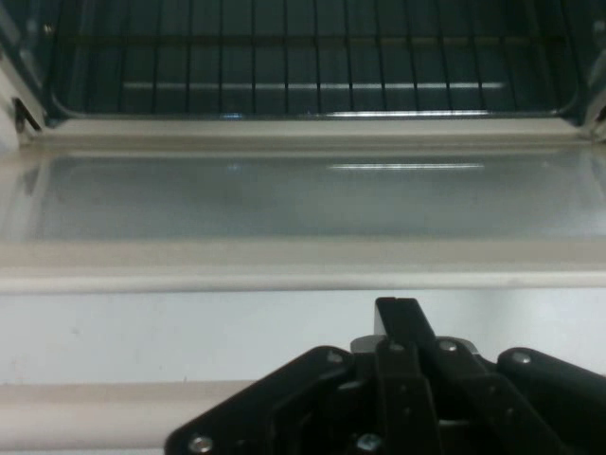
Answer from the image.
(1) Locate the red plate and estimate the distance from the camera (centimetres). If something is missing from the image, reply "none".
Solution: none
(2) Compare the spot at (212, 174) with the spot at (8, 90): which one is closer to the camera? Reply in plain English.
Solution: The nearer one is the spot at (8, 90).
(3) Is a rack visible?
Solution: yes
